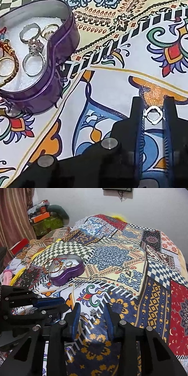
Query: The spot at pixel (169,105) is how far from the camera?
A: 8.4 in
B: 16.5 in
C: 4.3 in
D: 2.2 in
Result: C
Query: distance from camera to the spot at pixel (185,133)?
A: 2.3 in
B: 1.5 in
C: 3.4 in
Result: C
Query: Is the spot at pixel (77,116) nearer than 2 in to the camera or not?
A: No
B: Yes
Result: A
